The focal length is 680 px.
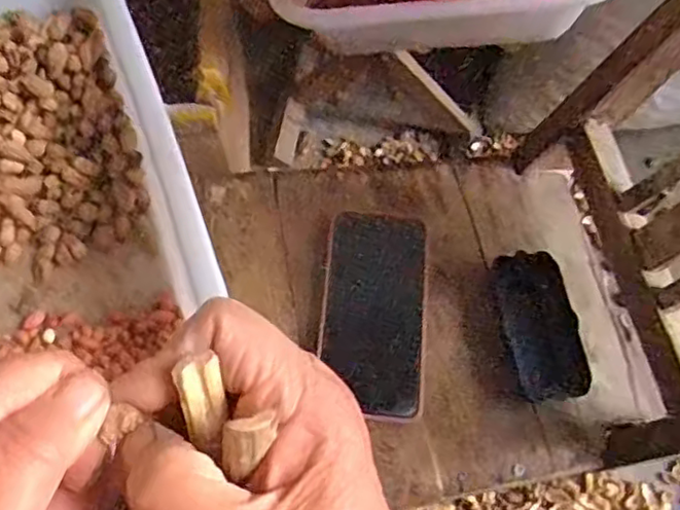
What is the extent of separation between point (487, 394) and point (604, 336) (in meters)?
0.107

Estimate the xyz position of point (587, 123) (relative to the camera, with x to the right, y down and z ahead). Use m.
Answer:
(0.188, -0.100, 0.526)

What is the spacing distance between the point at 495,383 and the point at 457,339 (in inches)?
1.66

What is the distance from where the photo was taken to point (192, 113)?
611 millimetres

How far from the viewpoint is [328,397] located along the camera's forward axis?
19.9 cm

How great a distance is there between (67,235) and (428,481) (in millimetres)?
314

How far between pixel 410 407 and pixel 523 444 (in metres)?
0.089

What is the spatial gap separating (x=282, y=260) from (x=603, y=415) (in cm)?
27.0

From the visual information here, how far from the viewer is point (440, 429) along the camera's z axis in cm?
50.0

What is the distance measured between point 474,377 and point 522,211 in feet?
0.511

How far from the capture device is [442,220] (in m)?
0.566

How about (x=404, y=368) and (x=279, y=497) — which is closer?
(x=279, y=497)

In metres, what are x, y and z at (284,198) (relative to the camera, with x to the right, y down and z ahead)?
(-0.047, -0.048, 0.573)

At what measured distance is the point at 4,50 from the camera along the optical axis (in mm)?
485

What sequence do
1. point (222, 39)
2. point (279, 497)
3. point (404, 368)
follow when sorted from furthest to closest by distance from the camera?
point (222, 39) → point (404, 368) → point (279, 497)

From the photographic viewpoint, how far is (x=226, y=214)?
57.0 centimetres

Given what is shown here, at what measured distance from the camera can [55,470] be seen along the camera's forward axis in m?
0.183

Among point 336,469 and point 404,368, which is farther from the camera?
point 404,368

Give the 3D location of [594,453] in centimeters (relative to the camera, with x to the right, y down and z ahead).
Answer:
(18.4, 14.5, 50.4)

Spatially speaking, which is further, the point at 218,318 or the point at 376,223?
the point at 376,223

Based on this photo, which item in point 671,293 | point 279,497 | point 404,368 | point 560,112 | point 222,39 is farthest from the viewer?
point 222,39

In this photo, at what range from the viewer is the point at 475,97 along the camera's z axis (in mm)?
929

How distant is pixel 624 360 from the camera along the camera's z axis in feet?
1.743
